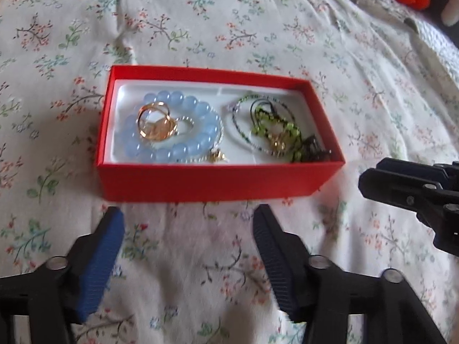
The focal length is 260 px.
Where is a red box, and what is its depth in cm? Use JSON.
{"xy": [123, 182], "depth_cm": 16.7}
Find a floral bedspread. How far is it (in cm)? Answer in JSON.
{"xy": [4, 101], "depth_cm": 22.5}
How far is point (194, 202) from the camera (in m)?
0.204
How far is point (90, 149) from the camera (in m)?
0.211
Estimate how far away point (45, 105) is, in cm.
22.9
